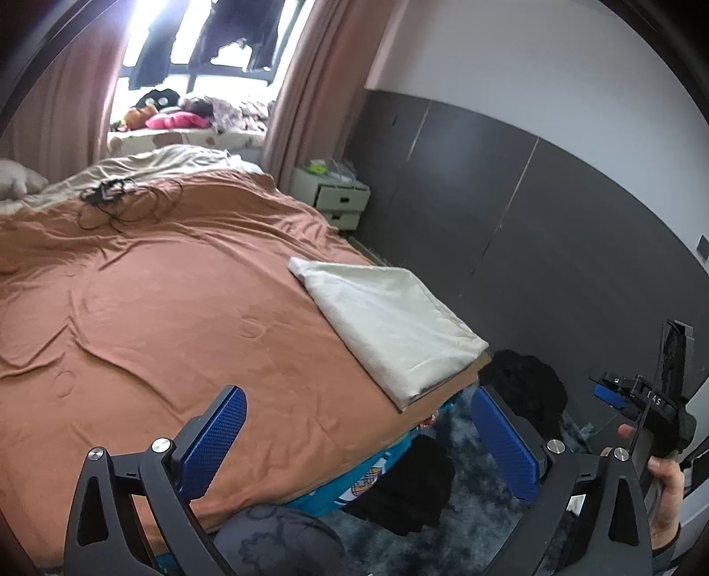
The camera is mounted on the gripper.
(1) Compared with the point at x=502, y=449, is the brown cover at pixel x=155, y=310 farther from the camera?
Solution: Yes
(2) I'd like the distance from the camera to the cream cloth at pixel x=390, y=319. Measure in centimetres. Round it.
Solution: About 57 cm.
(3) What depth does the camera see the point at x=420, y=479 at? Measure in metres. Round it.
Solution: 0.70 m from the camera.
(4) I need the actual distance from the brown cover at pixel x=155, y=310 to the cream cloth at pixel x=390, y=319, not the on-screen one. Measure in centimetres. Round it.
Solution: roughly 49 cm
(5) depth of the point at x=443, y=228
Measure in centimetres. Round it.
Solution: Around 147 cm.
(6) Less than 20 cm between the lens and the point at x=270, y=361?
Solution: No
